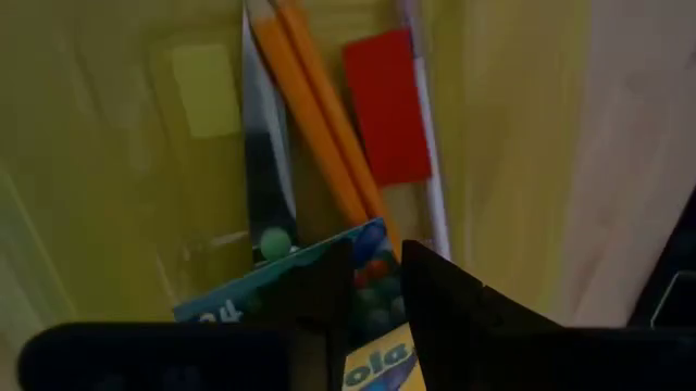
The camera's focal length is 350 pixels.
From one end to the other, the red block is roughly 0.04 m.
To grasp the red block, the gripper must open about 0.02 m.
